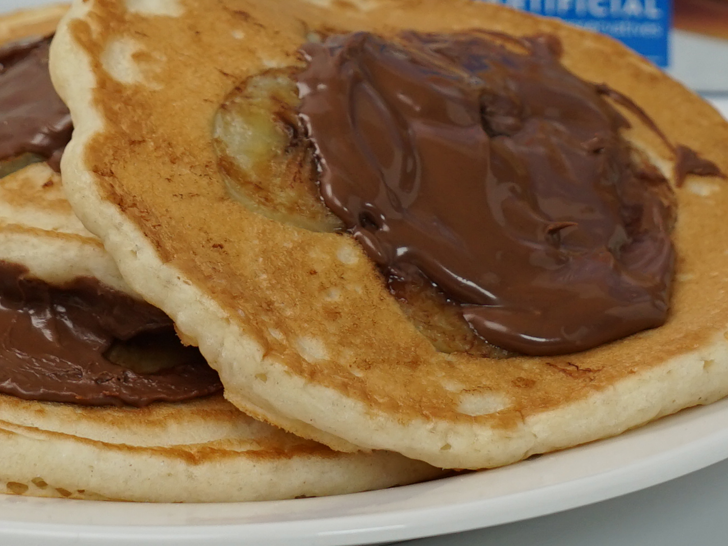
Measured end to end, the nutella chocolate spread @ 492,182 is approximately 7.5 cm.
The distance from the nutella chocolate spread @ 492,182 to the blue label on packaging @ 574,3 is 14.1 cm.
In this image, the depth of the nutella chocolate spread @ 492,182 is roughly 35.2 cm.
